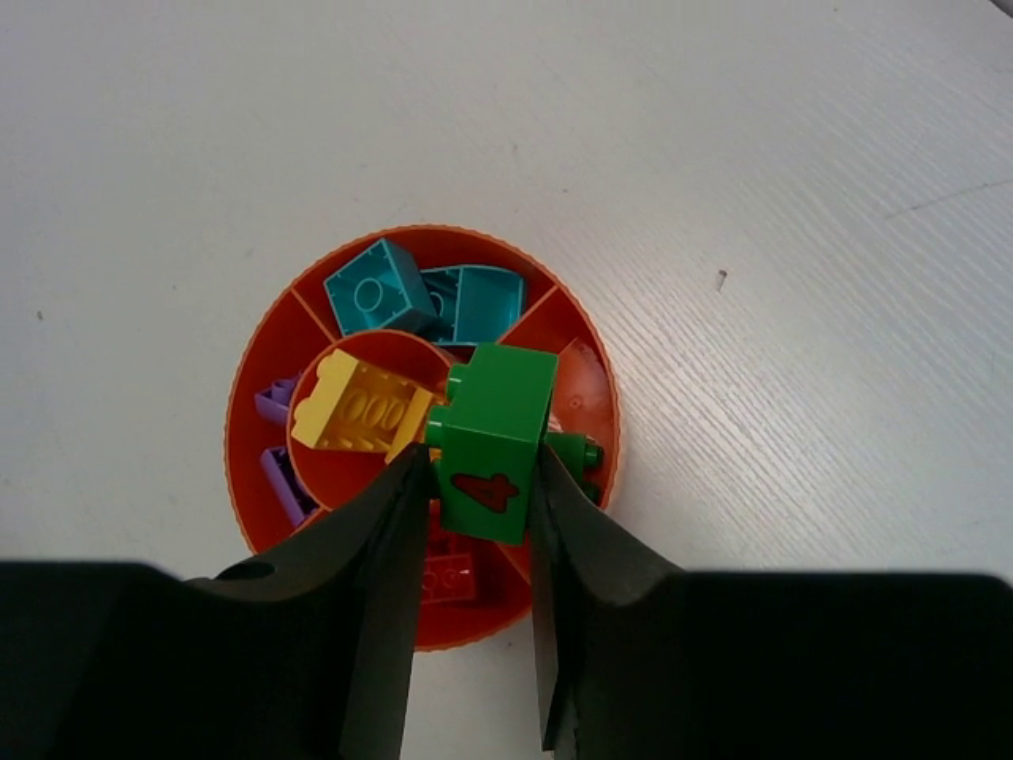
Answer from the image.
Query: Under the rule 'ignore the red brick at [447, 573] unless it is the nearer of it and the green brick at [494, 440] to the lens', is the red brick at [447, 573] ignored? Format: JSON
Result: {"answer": "yes"}
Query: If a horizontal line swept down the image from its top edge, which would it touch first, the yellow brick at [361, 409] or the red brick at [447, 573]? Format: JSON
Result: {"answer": "the yellow brick"}
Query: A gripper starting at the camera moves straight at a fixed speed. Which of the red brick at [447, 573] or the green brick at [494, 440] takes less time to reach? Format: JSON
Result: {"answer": "the green brick"}
